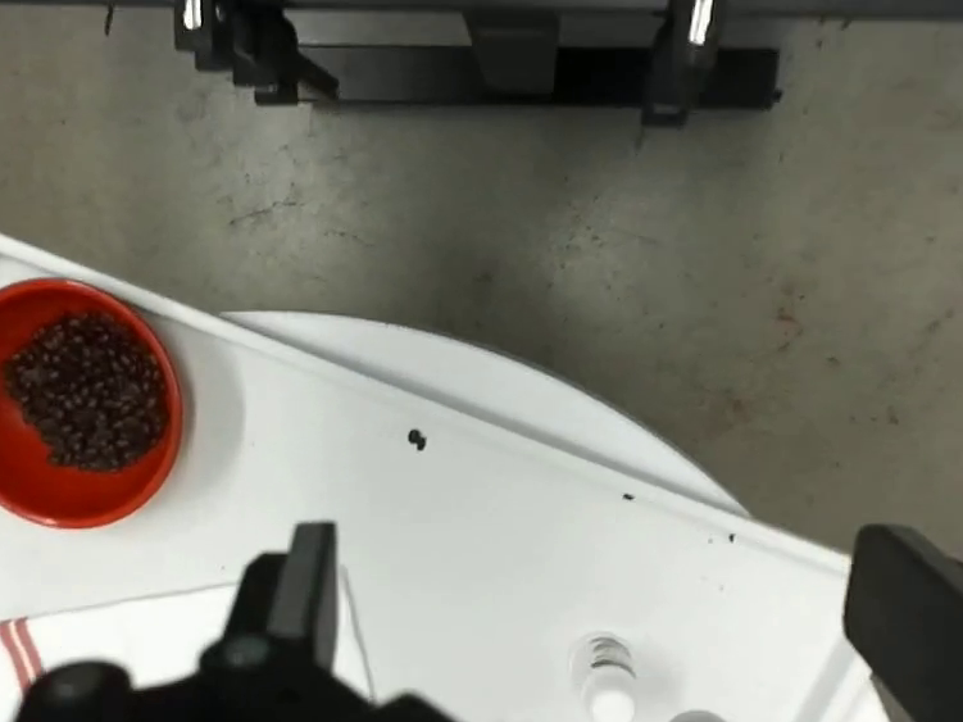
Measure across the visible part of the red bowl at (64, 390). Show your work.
Physical size ≈ 16.2 cm
Endpoints: (37, 524), (87, 285)
Apparent size = √((87 - 37)² + (524 - 285)²) = 244 px
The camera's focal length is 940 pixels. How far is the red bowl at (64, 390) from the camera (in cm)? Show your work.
Distance = focal length × physical size / apparent size = 940 × 16.2 / 244 = 62.4 cm
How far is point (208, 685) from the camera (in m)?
0.114
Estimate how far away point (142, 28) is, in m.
1.330
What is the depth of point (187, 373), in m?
0.640
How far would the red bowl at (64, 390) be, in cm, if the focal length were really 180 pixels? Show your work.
Distance = focal length × physical size / apparent size = 180 × 16.2 / 244 = 12.0 cm
